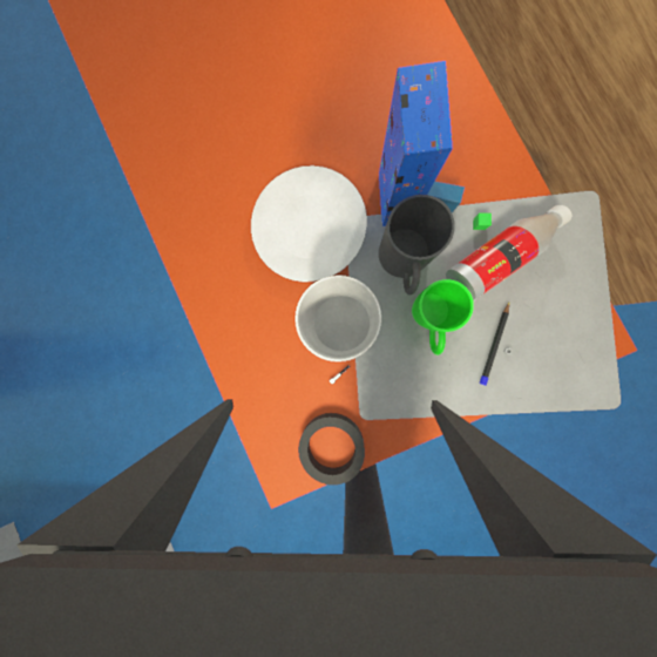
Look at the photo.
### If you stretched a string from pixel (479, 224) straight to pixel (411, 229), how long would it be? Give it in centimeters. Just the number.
10.1

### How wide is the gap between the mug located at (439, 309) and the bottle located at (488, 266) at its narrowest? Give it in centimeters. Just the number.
1.3

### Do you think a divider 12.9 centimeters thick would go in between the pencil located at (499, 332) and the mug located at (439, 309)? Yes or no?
no

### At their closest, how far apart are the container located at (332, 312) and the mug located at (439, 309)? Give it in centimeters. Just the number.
6.1

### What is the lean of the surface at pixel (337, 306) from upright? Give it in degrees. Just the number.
90

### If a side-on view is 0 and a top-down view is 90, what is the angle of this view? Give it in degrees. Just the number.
85

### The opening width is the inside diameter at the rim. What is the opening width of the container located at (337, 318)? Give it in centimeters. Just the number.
9.5

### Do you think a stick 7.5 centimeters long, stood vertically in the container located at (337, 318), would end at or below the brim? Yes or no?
yes

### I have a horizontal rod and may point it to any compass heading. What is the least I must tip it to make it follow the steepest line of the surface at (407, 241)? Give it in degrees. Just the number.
0

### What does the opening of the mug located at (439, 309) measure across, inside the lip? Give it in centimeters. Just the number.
6.5

